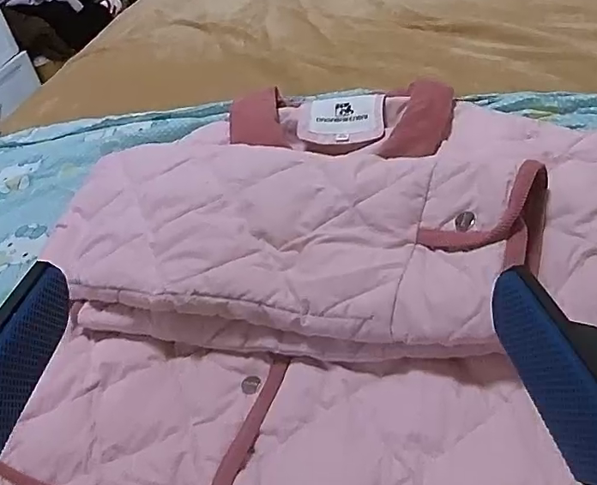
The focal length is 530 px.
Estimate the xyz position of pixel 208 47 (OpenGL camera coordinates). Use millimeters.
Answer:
(-157, 333, -854)

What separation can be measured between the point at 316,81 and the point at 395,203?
341mm

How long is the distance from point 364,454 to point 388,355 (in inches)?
2.69

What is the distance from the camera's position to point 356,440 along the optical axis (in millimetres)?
295

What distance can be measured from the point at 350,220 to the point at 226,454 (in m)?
0.180

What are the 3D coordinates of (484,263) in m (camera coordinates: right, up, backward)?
(0.111, -0.016, -0.306)

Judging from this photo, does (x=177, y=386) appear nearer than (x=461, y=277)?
No

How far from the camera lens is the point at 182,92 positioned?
74.8cm

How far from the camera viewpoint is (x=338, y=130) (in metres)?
0.514

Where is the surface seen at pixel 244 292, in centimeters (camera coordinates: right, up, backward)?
(-3.6, -3.4, -35.1)

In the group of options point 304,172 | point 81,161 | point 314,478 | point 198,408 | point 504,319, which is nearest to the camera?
point 504,319

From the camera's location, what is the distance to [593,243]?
1.020 ft

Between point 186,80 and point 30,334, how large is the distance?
74.7 cm

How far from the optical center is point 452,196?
354 mm

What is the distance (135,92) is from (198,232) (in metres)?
0.497

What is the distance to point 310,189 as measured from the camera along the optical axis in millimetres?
396

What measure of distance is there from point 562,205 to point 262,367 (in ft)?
0.775

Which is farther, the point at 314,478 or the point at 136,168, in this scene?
the point at 136,168

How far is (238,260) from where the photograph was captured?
36.9 centimetres

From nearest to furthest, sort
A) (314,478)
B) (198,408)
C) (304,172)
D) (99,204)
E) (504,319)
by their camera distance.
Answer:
(504,319)
(314,478)
(198,408)
(304,172)
(99,204)

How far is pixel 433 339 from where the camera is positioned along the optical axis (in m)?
0.300

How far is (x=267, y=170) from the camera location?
428mm

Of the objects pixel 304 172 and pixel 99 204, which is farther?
pixel 99 204
